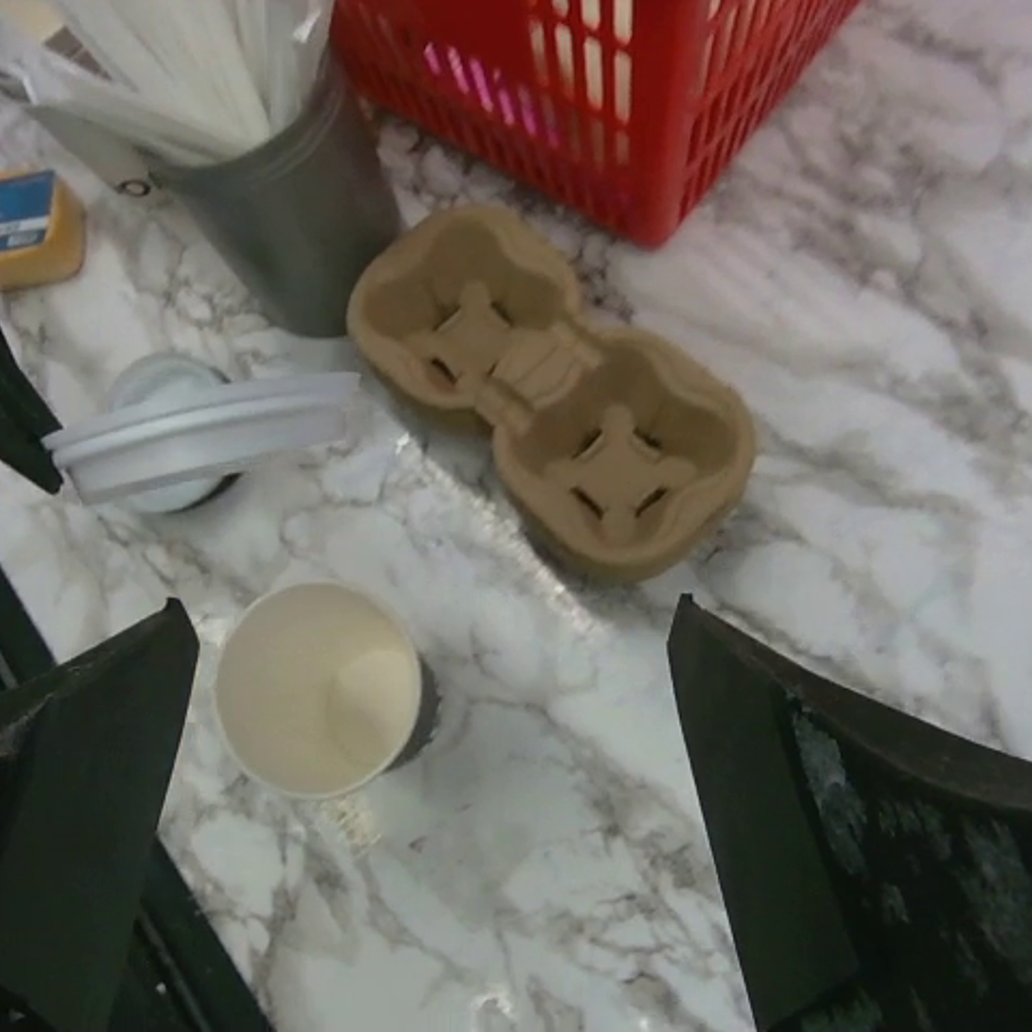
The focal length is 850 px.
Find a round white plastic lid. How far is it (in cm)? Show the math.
Position in the image: (211, 431)
Opposite edges: (54, 461), (345, 405)
Size in the image = √((345 − 54)² + (461 − 405)²) = 296 px
Actual size ≈ 7.6 cm
Distance from the camera = focal length × actual size ÷ size in the image = 850 × 7.6 ÷ 296 = 21.8 cm
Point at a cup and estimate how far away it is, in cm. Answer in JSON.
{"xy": [321, 689], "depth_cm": 44.6}
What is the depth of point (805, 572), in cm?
42.1
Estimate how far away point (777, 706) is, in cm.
10.0
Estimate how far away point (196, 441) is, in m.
0.21
